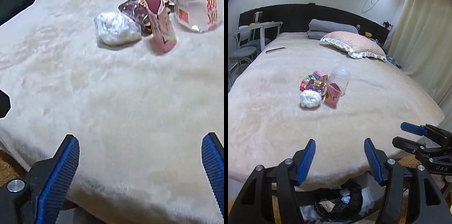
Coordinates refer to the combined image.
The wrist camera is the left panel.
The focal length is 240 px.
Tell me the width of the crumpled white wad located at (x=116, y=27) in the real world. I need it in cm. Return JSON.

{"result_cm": 6.1}

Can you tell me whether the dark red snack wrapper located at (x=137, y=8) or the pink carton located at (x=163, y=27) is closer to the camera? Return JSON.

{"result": "pink carton"}

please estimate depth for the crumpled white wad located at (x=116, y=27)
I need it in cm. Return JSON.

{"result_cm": 30.3}

